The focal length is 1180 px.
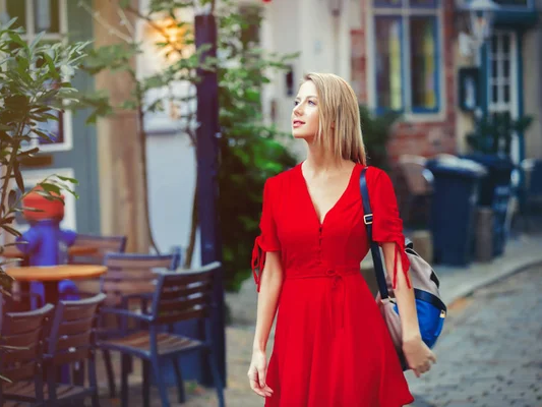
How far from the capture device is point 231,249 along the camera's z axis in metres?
10.7

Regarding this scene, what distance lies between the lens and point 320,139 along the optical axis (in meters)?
3.96

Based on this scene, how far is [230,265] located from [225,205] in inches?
22.1

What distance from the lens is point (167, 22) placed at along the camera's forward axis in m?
11.1

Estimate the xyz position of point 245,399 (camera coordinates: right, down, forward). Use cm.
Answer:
(-16, 123, 737)

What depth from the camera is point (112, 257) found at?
771 cm

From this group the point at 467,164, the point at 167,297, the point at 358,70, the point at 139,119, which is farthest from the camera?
the point at 358,70

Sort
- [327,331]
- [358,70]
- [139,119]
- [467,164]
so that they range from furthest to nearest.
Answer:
[358,70], [467,164], [139,119], [327,331]

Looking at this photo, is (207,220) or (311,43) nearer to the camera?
(207,220)

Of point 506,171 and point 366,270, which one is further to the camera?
point 506,171

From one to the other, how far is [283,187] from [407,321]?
2.04 feet

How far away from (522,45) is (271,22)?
6.26 m

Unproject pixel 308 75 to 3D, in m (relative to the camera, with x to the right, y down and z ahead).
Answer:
(0.13, -0.43, 3.98)

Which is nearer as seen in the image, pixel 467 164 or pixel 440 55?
pixel 467 164

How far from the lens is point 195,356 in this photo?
7685 mm

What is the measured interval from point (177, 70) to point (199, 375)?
6.58ft

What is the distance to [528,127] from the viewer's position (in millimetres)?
18176

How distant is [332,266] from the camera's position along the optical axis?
12.8 feet

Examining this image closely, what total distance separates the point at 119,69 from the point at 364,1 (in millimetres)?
9771

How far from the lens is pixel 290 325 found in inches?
155

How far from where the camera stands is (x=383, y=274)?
3.95m

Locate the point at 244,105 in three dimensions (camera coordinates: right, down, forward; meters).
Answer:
(-0.21, -0.78, 9.33)

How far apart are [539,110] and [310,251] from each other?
1690 cm
